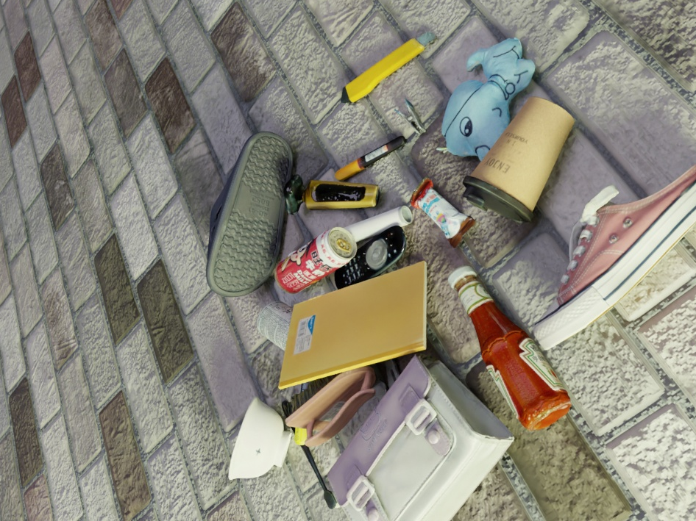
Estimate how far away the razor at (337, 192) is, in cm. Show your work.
Edge pixels: (284, 195), (378, 187)
Actual size across the view ≈ 13.7 cm
Size in the image = √((378 − 284)² + (195 − 187)²) = 94 px
Focal length ≈ 680 px
Distance = focal length × actual size / size in the image = 680 × 13.7 / 94 = 99.1 cm
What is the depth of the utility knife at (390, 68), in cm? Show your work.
Edge pixels: (342, 100), (433, 33)
Actual size across the view ≈ 16.6 cm
Size in the image = √((433 − 342)² + (100 − 33)²) = 113 px
Distance = focal length × actual size / size in the image = 680 × 16.6 / 113 = 99.9 cm
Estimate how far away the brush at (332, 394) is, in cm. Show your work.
Edge pixels: (295, 438), (375, 371)
Actual size across the view ≈ 13.6 cm
Size in the image = √((375 − 295)² + (438 − 371)²) = 104 px
Distance = focal length × actual size / size in the image = 680 × 13.6 / 104 = 88.9 cm
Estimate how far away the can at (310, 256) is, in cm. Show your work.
Edge pixels: (277, 283), (353, 237)
Actual size across the view ≈ 12.7 cm
Size in the image = √((353 − 277)² + (283 − 237)²) = 89 px
Distance = focal length × actual size / size in the image = 680 × 12.7 / 89 = 97.0 cm
